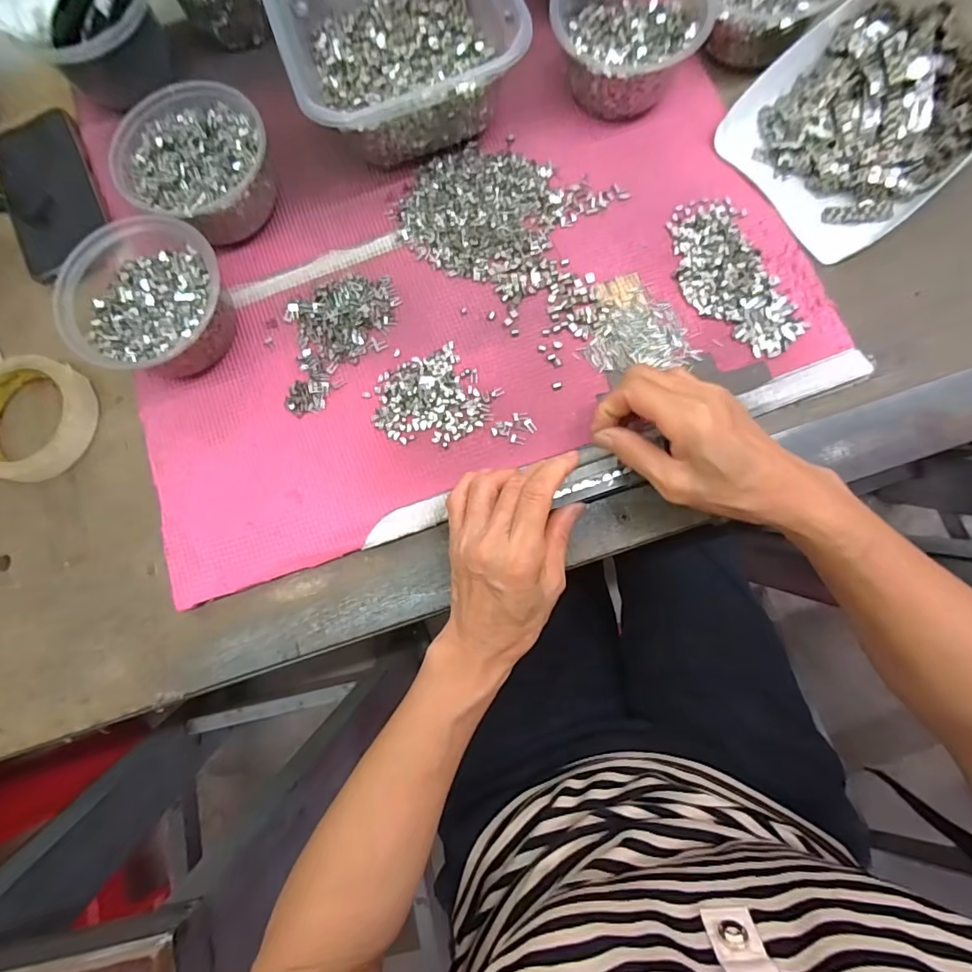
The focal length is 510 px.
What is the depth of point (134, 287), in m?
0.350
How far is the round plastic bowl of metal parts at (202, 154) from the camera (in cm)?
40.3
